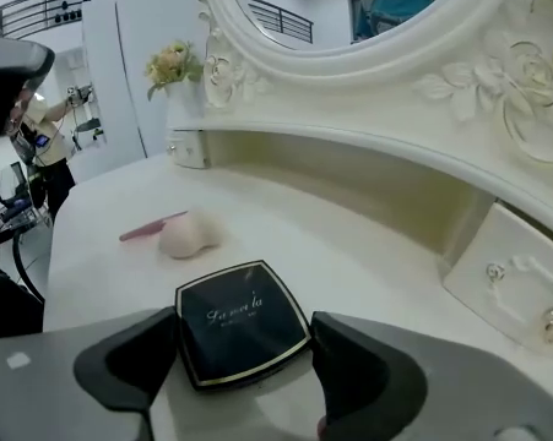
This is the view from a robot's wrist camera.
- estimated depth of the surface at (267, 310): 10.1 cm
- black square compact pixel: (239, 322)
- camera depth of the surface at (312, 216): 20.7 cm
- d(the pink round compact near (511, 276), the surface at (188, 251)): Can't see any pink round compact
